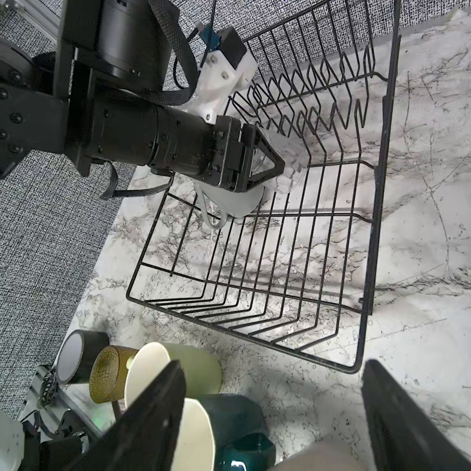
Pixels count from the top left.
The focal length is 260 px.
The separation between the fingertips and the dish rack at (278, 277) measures 0.305 metres.
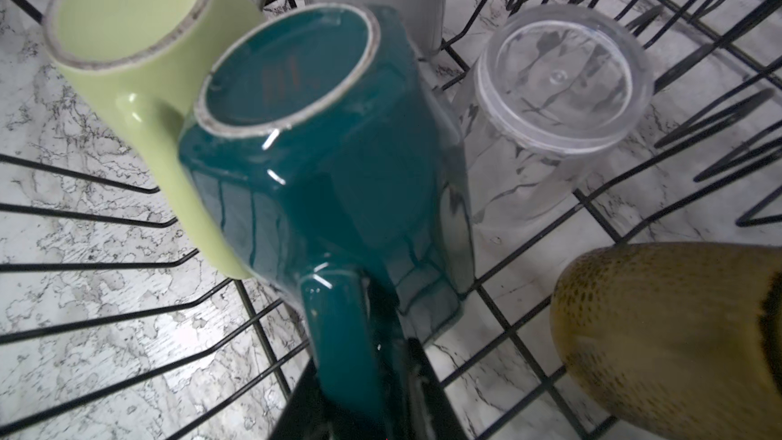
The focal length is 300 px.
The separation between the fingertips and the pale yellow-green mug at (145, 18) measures 0.118 metres.
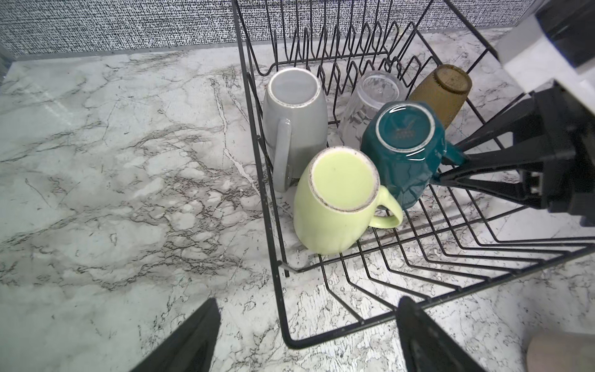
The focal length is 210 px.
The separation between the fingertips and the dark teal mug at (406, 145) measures 0.150 metres.
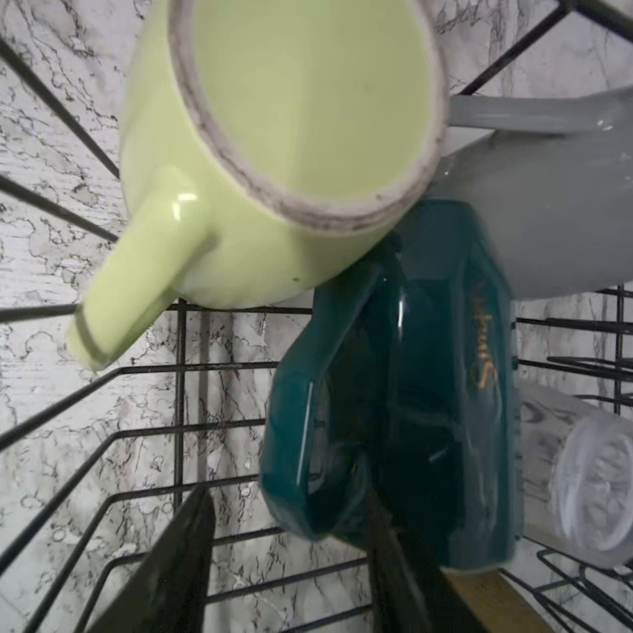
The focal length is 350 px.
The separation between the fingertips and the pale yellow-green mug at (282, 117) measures 0.088 metres.
